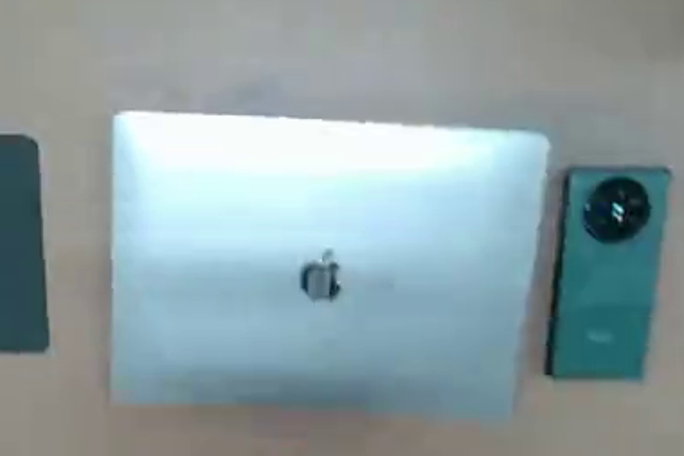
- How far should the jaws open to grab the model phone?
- 7.5 cm.
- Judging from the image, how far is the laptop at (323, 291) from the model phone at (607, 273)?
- 20.6 cm.
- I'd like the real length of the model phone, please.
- 15.5 cm.
